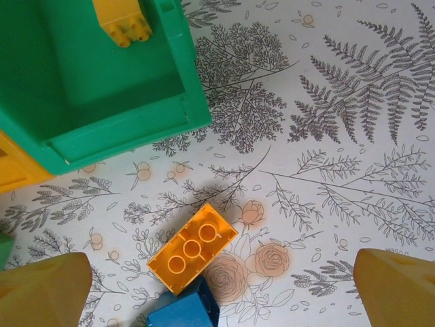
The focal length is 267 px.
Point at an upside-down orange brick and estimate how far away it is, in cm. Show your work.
Pixel: (192, 247)
Endpoints: (161, 280), (222, 217)
Span in the image = sqrt((222 - 161)^2 + (280 - 217)^2) = 88 px
Physical span ≈ 6.3 cm
Depth = focal length * physical span / span in the image = 267 * 6.3 / 88 = 19.1 cm
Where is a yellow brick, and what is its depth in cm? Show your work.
Pixel: (122, 20)
Endpoints: (101, 26), (141, 12)
Span in the image = sqrt((141 - 101)^2 + (26 - 12)^2) = 42 px
Physical span ≈ 3.2 cm
Depth = focal length * physical span / span in the image = 267 * 3.2 / 42 = 20.3 cm
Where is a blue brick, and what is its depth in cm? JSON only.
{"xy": [183, 310], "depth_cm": 17.8}
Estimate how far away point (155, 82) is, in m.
0.215
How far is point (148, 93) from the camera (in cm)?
21.5
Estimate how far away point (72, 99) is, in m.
0.218
